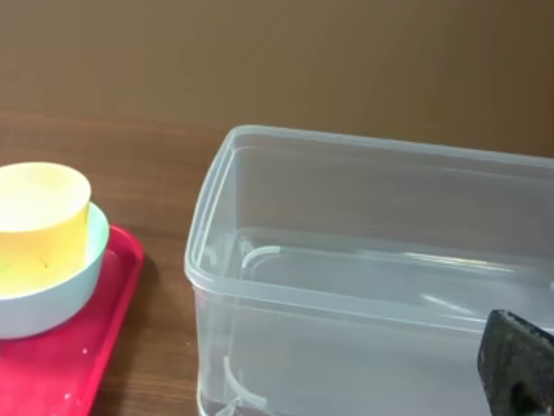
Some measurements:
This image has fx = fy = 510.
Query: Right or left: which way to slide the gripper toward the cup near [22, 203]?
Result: left
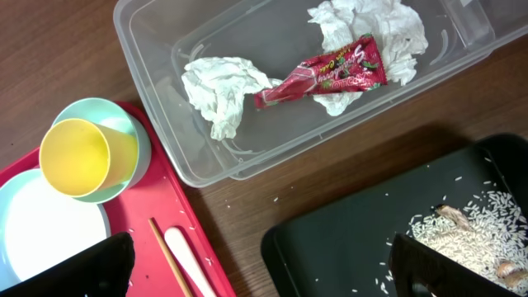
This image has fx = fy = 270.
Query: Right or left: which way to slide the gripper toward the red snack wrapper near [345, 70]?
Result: right
